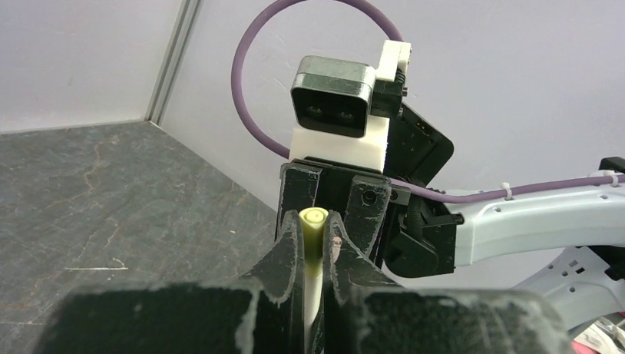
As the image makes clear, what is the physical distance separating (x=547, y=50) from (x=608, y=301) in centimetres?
41.8

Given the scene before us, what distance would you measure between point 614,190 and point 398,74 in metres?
0.263

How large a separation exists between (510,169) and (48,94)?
855mm

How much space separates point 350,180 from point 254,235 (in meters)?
0.490

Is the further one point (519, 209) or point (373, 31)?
point (373, 31)

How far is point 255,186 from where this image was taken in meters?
0.800

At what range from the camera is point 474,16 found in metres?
0.570

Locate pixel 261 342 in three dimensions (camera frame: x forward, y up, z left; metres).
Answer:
(0.034, -0.017, 0.005)

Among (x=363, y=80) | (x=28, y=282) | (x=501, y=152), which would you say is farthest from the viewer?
(x=501, y=152)

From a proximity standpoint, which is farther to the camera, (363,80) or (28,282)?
(28,282)

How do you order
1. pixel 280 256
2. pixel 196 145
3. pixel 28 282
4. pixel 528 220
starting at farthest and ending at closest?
1. pixel 196 145
2. pixel 28 282
3. pixel 528 220
4. pixel 280 256

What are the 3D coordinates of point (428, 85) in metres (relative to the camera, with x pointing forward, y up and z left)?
(0.622, 0.173, -0.220)

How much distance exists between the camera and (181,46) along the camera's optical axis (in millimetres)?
780

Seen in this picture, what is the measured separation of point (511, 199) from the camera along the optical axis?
0.303 metres

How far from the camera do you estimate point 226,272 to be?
21.03 inches

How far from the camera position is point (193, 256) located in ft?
1.739

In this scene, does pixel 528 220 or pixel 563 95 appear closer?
pixel 528 220

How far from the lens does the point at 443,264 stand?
290mm

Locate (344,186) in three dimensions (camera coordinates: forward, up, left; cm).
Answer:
(19.3, -0.6, -1.9)

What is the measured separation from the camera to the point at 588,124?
547 mm

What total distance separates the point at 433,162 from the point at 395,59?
0.382 feet

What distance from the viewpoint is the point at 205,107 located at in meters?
0.806

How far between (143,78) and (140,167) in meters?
0.243
